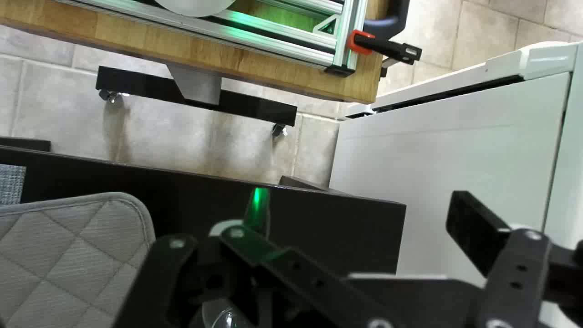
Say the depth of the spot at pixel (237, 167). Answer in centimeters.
around 114.7cm
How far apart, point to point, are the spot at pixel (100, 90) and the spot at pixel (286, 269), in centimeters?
around 113.2cm
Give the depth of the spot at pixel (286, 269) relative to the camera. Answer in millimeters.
around 89mm
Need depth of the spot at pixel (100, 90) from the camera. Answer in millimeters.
around 1023mm
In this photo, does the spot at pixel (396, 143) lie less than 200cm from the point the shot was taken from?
yes
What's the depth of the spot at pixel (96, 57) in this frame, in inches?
around 40.5in
